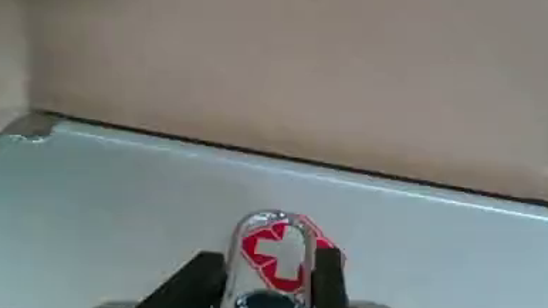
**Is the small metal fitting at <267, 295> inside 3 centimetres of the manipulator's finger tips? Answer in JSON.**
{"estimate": true}

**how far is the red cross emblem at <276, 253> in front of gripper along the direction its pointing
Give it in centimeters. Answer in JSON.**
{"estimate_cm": 1.6}

